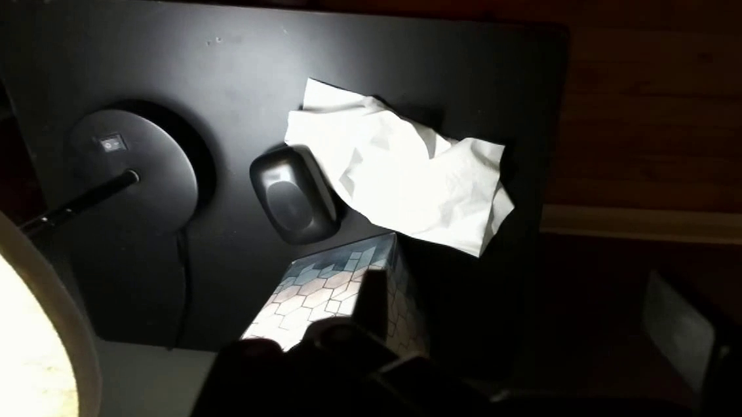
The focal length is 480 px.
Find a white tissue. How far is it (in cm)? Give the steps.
Location: (411, 177)
Opposite edges: (288, 128), (510, 211)
Size in pixels = √((510 - 288)² + (211 - 128)²) = 237 px
Real size ≈ 20.6 cm
Depth = focal length · real size / size in pixels = 480 · 20.6 / 237 = 41.7 cm
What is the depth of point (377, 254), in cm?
42.8
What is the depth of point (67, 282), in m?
0.532
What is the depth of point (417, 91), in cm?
39.0
